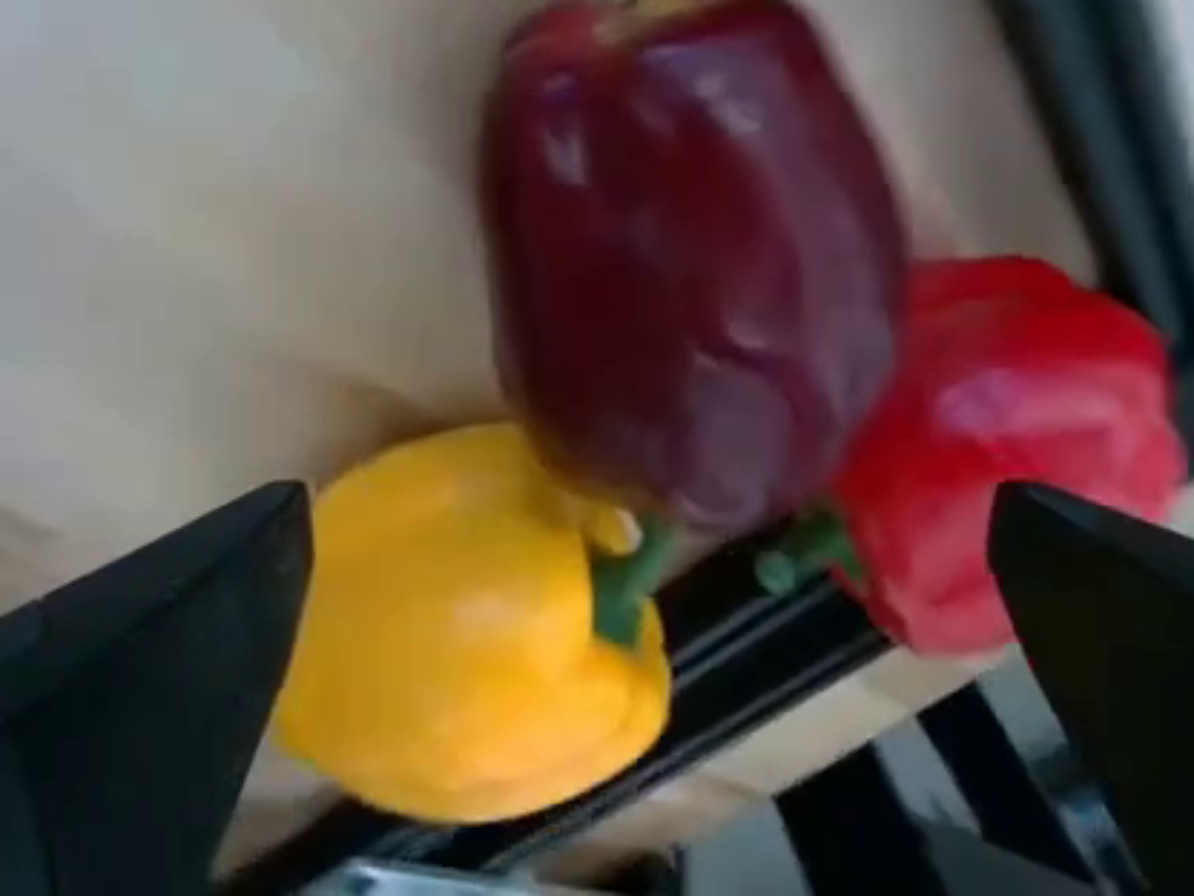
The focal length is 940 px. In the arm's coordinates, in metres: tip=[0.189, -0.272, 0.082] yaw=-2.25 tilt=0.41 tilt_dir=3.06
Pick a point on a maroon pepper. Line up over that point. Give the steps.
Maroon pepper: pixel (696, 251)
Going straight down, the gripper lands at: (590, 319)
Offset right in the image ≈ 0.016 m
Offset up in the image ≈ 0.010 m
Image right, in the arm's axes = (cos(yaw), sin(yaw)) = (cos(-2.25), sin(-2.25)) = (-0.628, -0.778)
Image up, in the arm's axes = (-sin(yaw), cos(yaw)) = (0.778, -0.628)
Move = offset right × image right + offset up × image up = 0.016 × (-0.628, -0.778) + 0.010 × (0.778, -0.628) = (-0.002, -0.019) m
Target = tip + move = (0.189, -0.272) + (-0.002, -0.019) = (0.187, -0.291) m
Length of the move = √((-0.002)² + (-0.019)²) = 0.019 m
Already lined up (within 0.02 m)? 0.019 < 0.02, so yes
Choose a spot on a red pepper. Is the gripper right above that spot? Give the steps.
Red pepper: pixel (1008, 449)
Going straight down, the gripper lands at: (590, 319)
Offset right in the image ≈ 0.080 m
Offset up in the image ≈ -0.039 m
Image right, in the arm's axes = (cos(yaw), sin(yaw)) = (cos(-2.25), sin(-2.25)) = (-0.628, -0.778)
Image up, in the arm's axes = (-sin(yaw), cos(yaw)) = (0.778, -0.628)
Move = offset right × image right + offset up × image up = 0.080 × (-0.628, -0.778) + (-0.039) × (0.778, -0.628) = (-0.081, -0.038) m
Target = tip + move = (0.189, -0.272) + (-0.081, -0.038) = (0.108, -0.310) m
Length of the move = √((-0.081)² + (-0.038)²) = 0.089 m
Lined up (within 0.02 m)? 0.089 ≥ 0.02, so no
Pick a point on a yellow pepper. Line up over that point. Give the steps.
Yellow pepper: pixel (477, 624)
Going straight down, the gripper lands at: (590, 319)
Offset right in the image ≈ -0.022 m
Offset up in the image ≈ -0.065 m
Image right, in the arm's axes = (cos(yaw), sin(yaw)) = (cos(-2.25), sin(-2.25)) = (-0.628, -0.778)
Image up, in the arm's axes = (-sin(yaw), cos(yaw)) = (0.778, -0.628)
Move = offset right × image right + offset up × image up = -0.022 × (-0.628, -0.778) + (-0.065) × (0.778, -0.628) = (-0.037, 0.058) m
Target = tip + move = (0.189, -0.272) + (-0.037, 0.058) = (0.152, -0.214) m
Length of the move = √((-0.037)² + 0.058²) = 0.069 m
Already lined up (within 0.02 m)? 0.069 ≥ 0.02, so no
